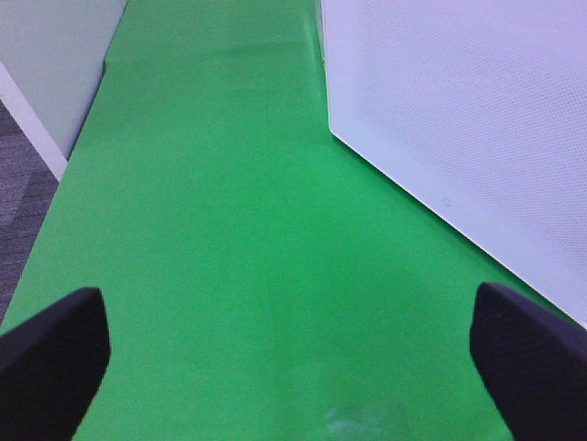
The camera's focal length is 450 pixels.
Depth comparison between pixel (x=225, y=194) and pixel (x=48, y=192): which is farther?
pixel (x=48, y=192)
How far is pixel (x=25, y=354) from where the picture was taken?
approximately 8.5 cm
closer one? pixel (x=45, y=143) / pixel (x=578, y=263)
pixel (x=578, y=263)
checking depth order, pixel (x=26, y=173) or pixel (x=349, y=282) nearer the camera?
pixel (x=349, y=282)
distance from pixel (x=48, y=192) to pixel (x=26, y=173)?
approximately 18.2 cm
